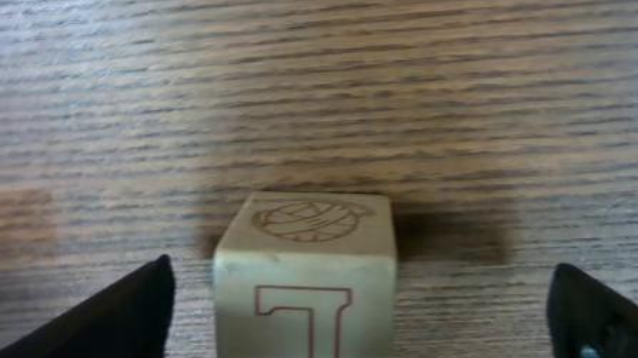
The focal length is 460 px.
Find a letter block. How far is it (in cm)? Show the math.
Location: (306, 251)
Edge pixels: (213, 283), (394, 283)
Apparent size = 394 − 213 = 181 px
Actual size ≈ 3.0 cm
Distance = focal length × actual size / apparent size = 460 × 3.0 / 181 = 7.6 cm
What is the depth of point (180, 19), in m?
0.10
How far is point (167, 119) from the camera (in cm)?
10.1
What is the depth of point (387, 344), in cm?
7.8
